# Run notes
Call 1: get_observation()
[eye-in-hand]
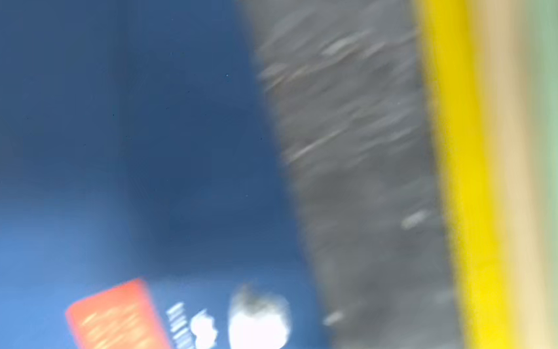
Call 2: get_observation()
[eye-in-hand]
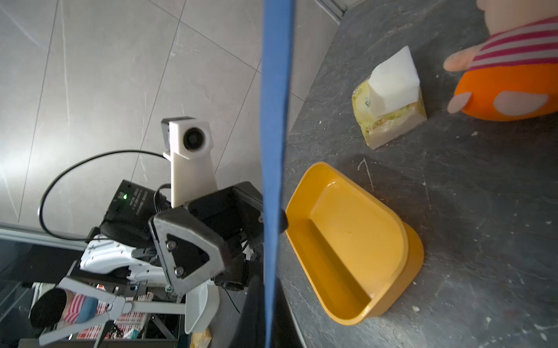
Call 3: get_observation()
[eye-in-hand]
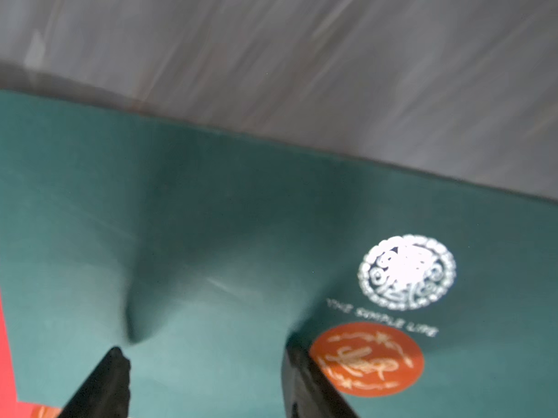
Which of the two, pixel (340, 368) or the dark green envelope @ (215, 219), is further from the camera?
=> Pixel (340, 368) sits farther back.
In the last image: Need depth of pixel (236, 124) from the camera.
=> Around 6.9 centimeters.
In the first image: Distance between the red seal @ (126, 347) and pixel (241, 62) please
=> I'd say 8.5 centimeters.
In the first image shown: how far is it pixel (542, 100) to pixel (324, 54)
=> Roughly 4.7 centimeters.
